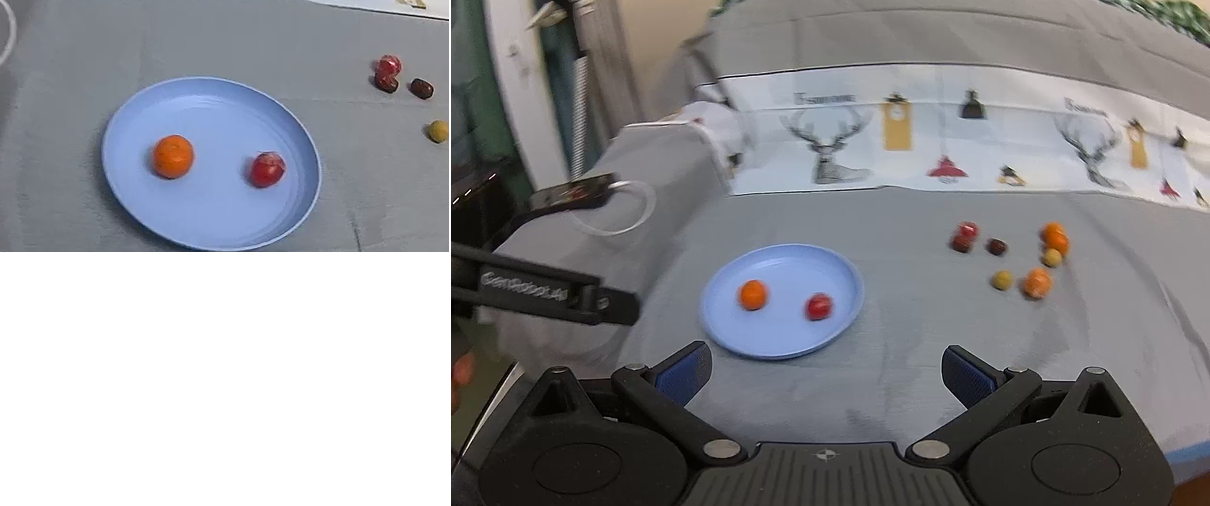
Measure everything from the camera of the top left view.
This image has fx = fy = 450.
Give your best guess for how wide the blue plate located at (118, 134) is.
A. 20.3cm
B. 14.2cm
A

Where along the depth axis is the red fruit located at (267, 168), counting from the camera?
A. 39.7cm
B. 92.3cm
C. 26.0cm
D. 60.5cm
A

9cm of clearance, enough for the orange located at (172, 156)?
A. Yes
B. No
A

